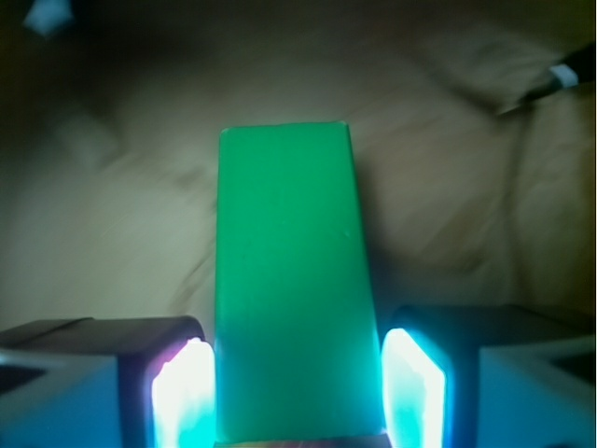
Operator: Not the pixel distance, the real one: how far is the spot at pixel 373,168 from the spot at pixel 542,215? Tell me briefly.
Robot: Roughly 54 mm in a straight line.
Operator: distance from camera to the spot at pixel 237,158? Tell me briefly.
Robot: Roughly 85 mm from the viewpoint.
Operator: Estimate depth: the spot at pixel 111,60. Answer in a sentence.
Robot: That's 109 mm.
